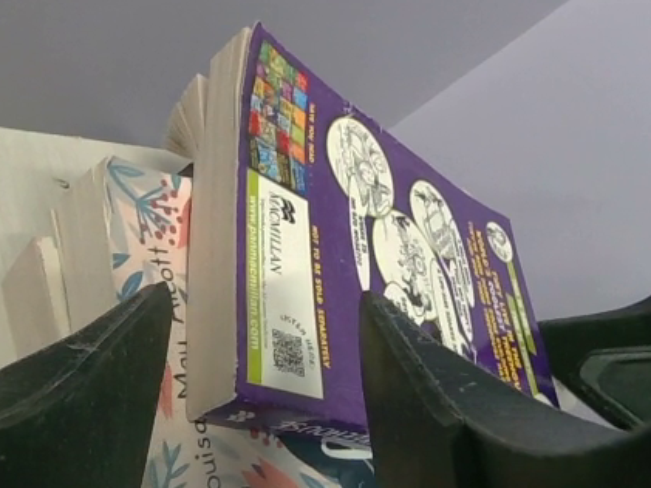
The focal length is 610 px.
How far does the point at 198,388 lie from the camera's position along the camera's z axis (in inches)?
6.24

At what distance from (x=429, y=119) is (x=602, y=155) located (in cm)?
23.1

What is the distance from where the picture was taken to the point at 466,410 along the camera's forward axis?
0.258ft

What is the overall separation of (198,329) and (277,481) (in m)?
0.049

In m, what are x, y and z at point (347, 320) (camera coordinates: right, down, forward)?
(0.007, 0.024, 0.193)

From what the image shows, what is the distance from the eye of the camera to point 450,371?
0.311ft

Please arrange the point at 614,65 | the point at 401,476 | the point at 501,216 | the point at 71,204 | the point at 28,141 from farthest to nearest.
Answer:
1. the point at 614,65
2. the point at 501,216
3. the point at 28,141
4. the point at 71,204
5. the point at 401,476

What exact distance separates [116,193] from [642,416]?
0.748 feet

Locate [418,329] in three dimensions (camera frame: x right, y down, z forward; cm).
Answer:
(1.7, 1.6, 11.7)

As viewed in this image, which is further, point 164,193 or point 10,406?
point 164,193

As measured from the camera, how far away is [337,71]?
68.5 centimetres

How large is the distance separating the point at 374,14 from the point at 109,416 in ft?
1.884

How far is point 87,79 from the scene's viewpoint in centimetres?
51.1

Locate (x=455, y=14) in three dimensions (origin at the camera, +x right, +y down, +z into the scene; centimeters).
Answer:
(14.3, -25.4, 67.2)

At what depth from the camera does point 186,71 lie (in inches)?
22.04

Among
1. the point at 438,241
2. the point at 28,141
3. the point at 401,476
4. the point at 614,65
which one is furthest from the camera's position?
the point at 614,65

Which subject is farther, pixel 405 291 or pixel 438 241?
pixel 438 241

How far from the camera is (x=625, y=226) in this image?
29.11 inches

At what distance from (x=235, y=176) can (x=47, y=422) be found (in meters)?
0.110

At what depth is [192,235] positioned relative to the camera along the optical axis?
18.1 centimetres

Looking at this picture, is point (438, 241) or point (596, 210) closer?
point (438, 241)

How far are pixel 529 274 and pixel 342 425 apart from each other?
0.681m

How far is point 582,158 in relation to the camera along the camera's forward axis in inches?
29.88
